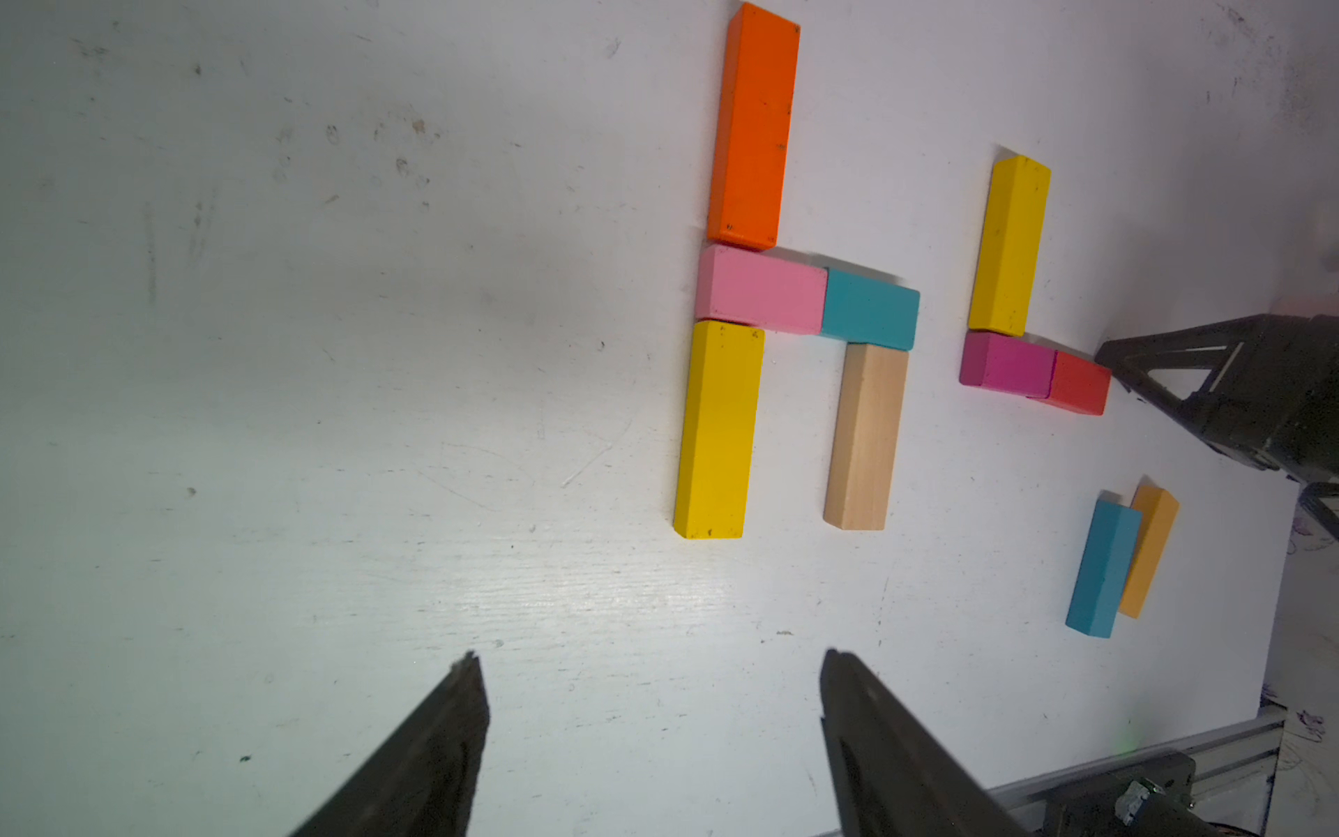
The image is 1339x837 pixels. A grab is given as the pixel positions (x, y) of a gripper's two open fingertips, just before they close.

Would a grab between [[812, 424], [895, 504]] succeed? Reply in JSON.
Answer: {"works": true}

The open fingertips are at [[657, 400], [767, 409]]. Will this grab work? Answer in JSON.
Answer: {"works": true}

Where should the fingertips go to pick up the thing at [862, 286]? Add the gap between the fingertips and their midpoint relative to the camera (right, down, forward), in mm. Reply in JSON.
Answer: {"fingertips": [[662, 390], [764, 400]], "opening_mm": 52, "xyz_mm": [24, -7, 213]}

